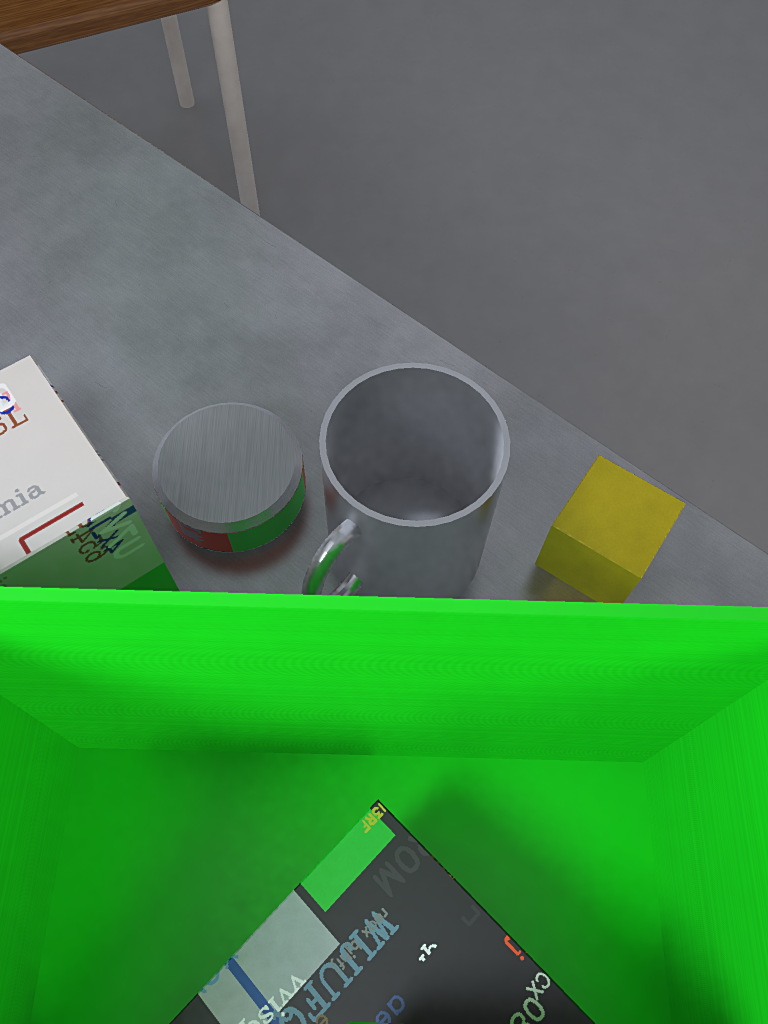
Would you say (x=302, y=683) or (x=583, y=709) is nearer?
(x=302, y=683)

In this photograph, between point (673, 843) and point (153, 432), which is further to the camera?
point (153, 432)

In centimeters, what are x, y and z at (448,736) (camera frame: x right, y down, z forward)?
(3.0, 10.5, 40.1)

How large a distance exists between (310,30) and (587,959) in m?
1.805

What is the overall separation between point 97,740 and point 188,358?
251 mm

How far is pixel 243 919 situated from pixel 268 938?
5.6 cm

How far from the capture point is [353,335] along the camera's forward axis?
1.870ft

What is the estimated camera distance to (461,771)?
1.451 ft

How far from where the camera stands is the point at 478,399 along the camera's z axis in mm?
417

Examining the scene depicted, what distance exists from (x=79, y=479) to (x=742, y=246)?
4.832ft

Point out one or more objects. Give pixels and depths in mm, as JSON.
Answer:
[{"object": "can", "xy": [230, 477], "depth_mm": 481}, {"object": "cube", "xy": [608, 532], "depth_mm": 450}]

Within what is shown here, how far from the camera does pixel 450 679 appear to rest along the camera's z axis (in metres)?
0.315

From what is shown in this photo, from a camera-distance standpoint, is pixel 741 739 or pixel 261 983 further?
pixel 261 983

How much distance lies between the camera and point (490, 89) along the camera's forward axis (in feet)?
5.487

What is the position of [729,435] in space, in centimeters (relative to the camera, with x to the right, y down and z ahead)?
(53.2, -11.8, 132.6)

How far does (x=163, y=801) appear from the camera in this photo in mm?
433

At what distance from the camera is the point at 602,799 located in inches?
17.21

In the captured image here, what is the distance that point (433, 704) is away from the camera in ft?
1.143
